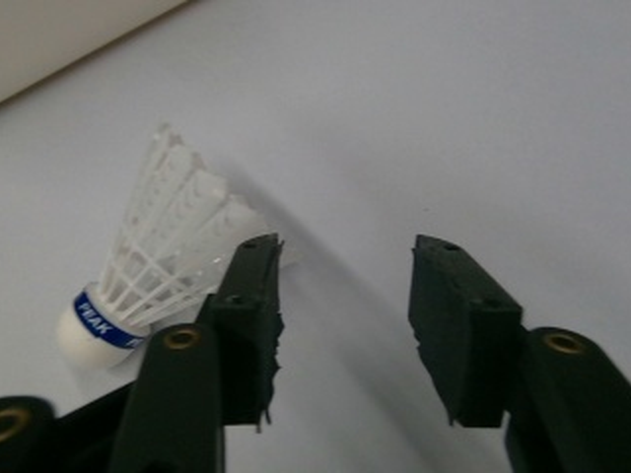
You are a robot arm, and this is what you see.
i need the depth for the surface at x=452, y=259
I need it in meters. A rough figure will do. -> 0.09 meters.
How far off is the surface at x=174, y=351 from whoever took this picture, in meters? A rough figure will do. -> 0.07 meters.
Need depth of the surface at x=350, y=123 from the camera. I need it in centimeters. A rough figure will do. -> 19 centimeters.
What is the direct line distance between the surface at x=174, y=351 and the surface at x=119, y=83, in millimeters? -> 198 millimeters.
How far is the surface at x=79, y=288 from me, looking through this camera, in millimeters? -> 160 millimeters.
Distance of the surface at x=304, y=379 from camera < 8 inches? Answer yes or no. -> Yes.
